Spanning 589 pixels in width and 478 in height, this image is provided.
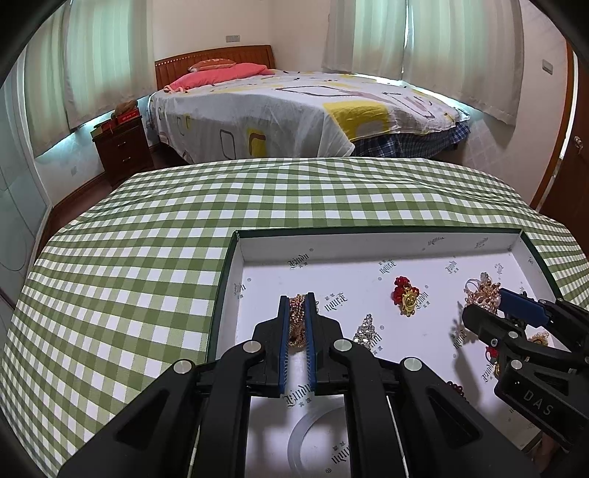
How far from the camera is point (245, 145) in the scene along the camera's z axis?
1.958 ft

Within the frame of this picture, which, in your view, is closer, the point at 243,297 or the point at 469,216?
the point at 243,297

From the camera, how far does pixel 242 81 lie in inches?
47.98

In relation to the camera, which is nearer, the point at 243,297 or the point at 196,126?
the point at 243,297

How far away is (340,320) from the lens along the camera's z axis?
0.506ft

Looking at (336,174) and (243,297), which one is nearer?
(243,297)

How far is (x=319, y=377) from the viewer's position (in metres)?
0.065

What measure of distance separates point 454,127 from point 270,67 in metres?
2.149

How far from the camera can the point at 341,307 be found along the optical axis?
0.162 metres

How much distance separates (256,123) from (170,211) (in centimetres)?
38.8

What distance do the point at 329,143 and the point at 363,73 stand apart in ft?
5.226

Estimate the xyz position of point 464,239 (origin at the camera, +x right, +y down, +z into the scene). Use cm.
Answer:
(16.6, -0.7, 18.2)

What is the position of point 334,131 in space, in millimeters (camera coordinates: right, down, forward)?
(69, -217, 383)

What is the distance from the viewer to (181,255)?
0.200 m

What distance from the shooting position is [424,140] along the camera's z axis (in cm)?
70.2

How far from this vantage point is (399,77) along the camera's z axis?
48.27 inches

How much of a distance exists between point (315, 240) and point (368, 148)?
0.419 meters

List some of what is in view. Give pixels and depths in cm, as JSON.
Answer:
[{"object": "bed", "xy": [295, 107], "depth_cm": 41.0}, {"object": "silver rhinestone clip", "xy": [366, 327], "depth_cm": 14.8}, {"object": "red knot", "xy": [405, 300], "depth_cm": 15.3}, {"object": "green check tablecloth", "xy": [129, 257], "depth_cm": 19.6}]
